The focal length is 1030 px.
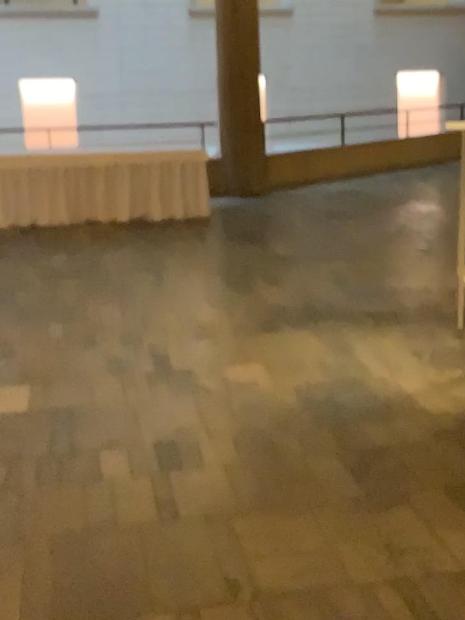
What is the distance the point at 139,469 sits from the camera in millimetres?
3997

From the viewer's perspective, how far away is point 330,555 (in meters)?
3.23

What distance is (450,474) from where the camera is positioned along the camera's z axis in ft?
12.5

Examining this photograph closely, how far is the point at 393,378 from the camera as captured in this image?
16.2ft

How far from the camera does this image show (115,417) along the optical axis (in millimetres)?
4592

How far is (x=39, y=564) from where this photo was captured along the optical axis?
3.27 meters

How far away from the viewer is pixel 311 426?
4.38 m

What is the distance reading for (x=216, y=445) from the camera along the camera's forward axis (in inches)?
166
